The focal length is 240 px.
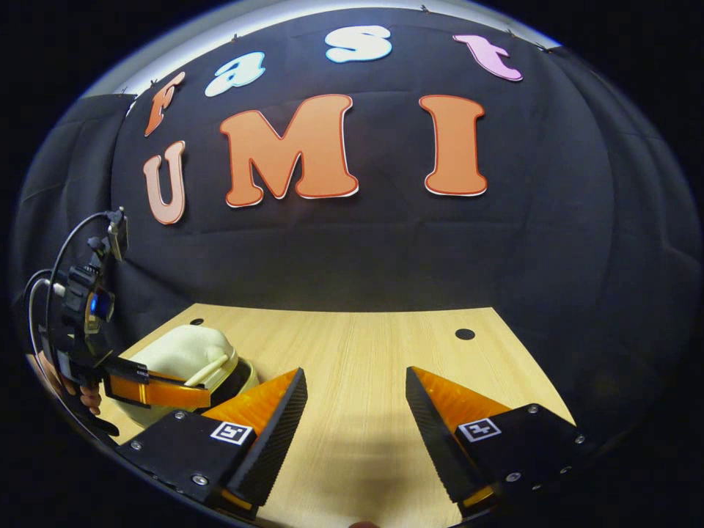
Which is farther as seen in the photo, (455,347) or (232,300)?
(232,300)

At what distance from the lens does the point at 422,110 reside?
412 millimetres

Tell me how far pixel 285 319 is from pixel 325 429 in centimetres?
42.7

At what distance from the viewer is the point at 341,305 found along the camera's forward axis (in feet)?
2.229

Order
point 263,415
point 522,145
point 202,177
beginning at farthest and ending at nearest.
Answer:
point 202,177 → point 522,145 → point 263,415

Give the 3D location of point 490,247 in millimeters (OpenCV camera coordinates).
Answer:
(363, -51, 538)

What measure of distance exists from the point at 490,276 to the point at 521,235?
0.161 m

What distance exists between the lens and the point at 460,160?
454 millimetres

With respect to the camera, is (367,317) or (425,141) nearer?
(425,141)

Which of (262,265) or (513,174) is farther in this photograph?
(262,265)

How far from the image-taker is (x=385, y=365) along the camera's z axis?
463 mm

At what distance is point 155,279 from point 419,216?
102.4 centimetres

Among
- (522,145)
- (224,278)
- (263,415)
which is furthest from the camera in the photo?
(224,278)

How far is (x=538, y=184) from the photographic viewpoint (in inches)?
17.20

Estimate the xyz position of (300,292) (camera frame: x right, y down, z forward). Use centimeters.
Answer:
(-15.2, 9.4, 67.6)

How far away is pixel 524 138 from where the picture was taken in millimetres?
391

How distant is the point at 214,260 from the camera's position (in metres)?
0.658

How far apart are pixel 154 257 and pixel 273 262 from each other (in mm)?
560

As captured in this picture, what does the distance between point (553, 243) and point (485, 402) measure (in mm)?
676

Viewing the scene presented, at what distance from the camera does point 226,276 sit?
681 mm

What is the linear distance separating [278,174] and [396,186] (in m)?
0.285

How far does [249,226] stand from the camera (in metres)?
0.594

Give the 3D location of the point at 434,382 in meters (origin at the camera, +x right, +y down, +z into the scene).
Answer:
(0.049, 0.079, 0.116)
